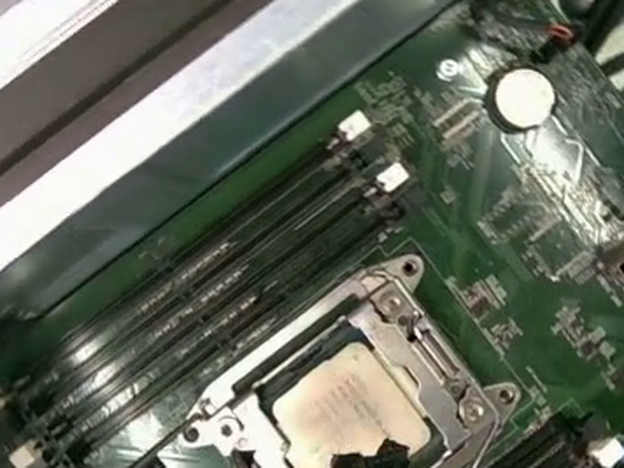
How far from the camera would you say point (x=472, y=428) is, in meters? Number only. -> 0.238
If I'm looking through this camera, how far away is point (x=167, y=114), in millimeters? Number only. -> 88
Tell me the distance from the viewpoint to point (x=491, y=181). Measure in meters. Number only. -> 0.241
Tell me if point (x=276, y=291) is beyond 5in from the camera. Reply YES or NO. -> YES.
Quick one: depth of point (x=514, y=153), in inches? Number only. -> 9.5
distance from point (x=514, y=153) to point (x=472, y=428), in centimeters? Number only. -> 9.6
